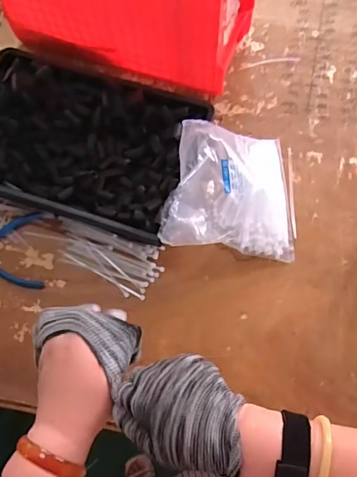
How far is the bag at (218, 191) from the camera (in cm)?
67.6
